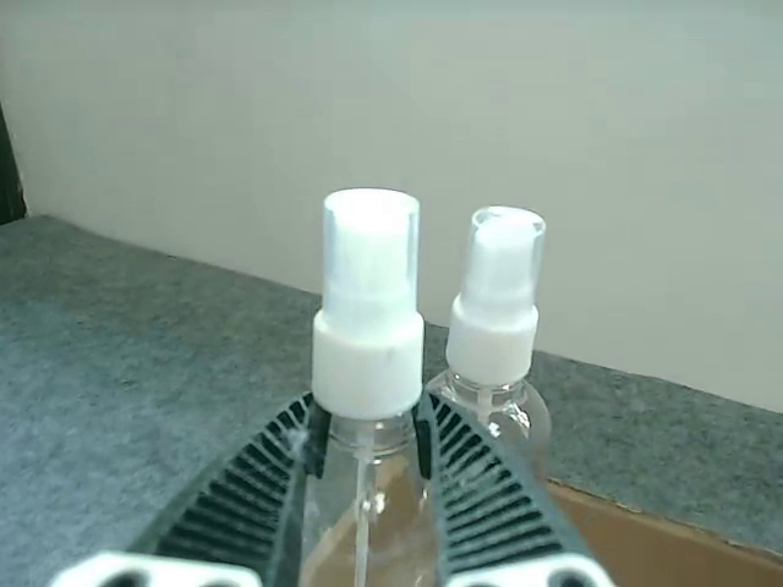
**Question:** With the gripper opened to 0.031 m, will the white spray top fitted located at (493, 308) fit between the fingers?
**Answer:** yes

